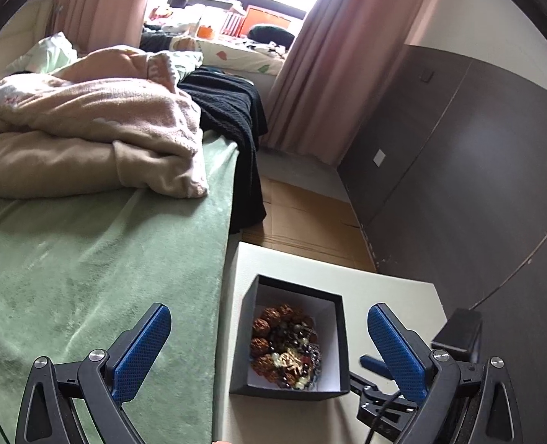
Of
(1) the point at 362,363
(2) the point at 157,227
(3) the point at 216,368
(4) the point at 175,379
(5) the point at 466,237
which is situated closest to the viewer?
(4) the point at 175,379

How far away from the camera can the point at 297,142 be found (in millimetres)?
1571

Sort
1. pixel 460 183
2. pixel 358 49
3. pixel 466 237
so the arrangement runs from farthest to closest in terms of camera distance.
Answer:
pixel 358 49 → pixel 460 183 → pixel 466 237

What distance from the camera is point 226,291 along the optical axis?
29.5 centimetres

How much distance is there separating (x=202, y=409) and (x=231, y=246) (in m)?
0.734

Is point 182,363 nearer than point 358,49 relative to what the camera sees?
Yes

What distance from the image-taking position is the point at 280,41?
1250 millimetres

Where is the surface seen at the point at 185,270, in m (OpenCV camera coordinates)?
(-0.107, 0.058, 0.266)

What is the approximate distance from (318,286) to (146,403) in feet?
0.865

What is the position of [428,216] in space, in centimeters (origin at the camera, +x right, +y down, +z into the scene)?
(65.4, -3.2, 83.7)

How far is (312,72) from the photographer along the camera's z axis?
1.204m

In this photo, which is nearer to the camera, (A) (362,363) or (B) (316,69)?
(A) (362,363)

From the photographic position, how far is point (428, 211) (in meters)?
0.844

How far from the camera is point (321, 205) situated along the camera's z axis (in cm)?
132.2

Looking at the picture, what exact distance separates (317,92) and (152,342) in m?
1.548

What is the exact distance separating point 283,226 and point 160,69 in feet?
2.698

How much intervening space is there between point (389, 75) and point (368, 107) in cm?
28.4

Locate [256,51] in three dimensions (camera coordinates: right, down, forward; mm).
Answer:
(-101, -1117, 1239)

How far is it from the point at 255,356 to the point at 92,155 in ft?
1.099

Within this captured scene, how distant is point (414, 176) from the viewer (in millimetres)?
964

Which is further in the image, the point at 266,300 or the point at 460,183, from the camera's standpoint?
the point at 460,183

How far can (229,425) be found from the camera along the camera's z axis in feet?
0.506

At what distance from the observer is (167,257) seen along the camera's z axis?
0.881 ft
